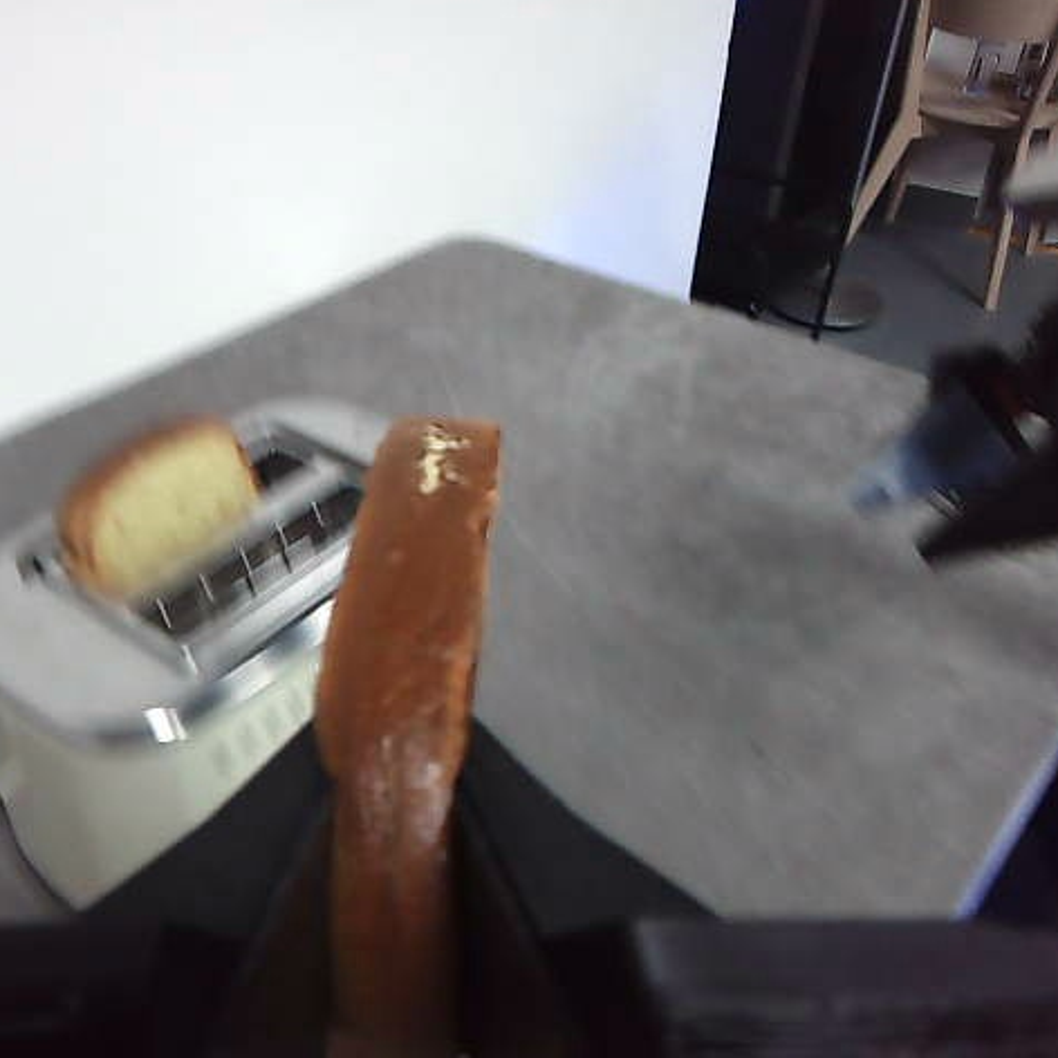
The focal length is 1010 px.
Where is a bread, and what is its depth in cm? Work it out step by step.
Location: (402, 644)
Edge pixels: (316, 729), (468, 741)
Size in the image = √((468 − 316)² + (741 − 729)²) = 152 px
True size ≈ 1.6 cm
Depth = focal length × true size / size in the image = 1010 × 1.6 / 152 = 10.6 cm
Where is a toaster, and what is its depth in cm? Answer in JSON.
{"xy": [122, 716], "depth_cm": 39.2}
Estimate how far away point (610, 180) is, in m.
1.500
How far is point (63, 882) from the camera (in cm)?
49.2
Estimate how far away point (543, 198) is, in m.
1.391
